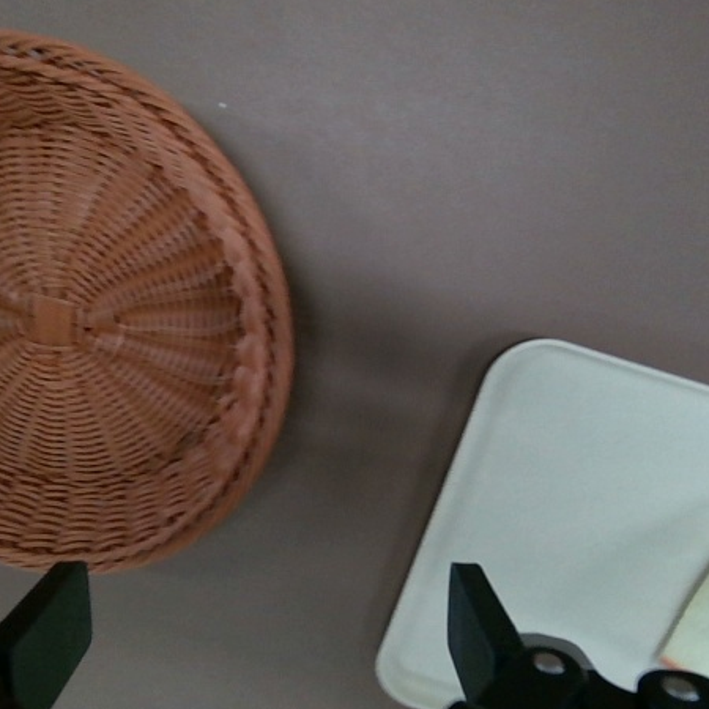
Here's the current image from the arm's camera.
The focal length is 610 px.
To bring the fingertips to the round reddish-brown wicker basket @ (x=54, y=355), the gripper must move 148mm left, 29mm up and 217mm forward.
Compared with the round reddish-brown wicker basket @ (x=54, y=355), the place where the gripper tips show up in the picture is lower.
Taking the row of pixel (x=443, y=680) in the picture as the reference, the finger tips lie above it.
